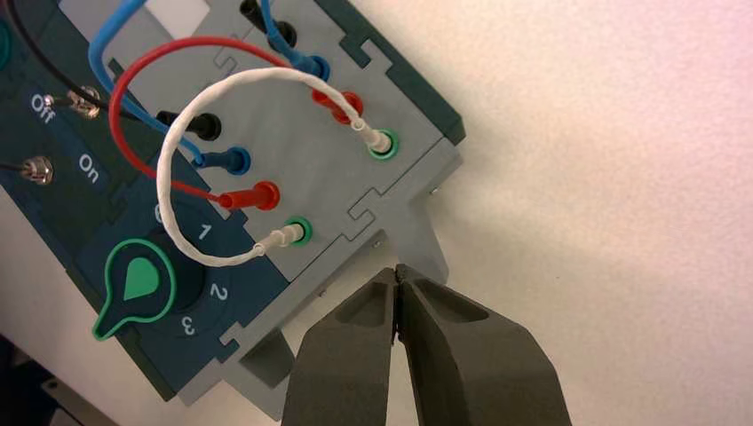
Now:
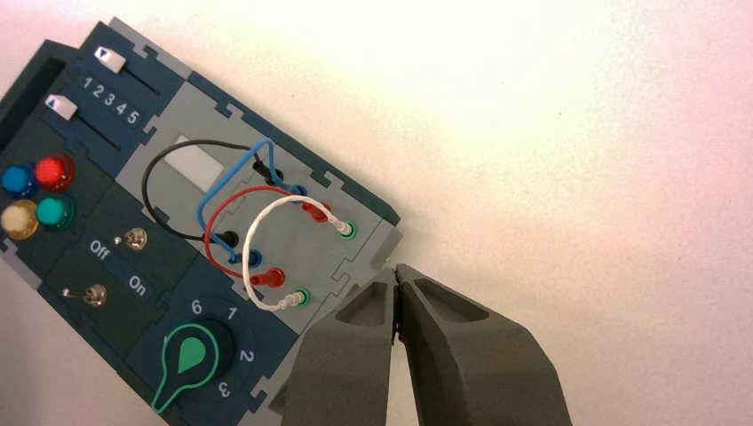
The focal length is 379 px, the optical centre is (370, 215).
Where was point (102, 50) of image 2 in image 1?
out of view
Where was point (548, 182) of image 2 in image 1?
out of view
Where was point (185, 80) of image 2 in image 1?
out of view
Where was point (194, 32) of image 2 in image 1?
out of view
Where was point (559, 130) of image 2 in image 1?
out of view
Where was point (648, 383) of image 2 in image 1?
out of view
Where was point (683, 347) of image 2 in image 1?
out of view
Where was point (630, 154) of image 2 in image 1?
out of view
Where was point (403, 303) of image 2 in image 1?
on the gripper
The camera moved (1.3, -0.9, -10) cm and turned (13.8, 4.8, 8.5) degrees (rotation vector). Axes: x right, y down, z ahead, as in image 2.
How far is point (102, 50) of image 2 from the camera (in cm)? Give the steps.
In image 1: out of view, so can't triangulate
Depth by eye ≈ 30.2 cm
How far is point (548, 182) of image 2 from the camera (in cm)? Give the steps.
In image 1: out of view, so can't triangulate
Depth by eye ≈ 31.7 cm
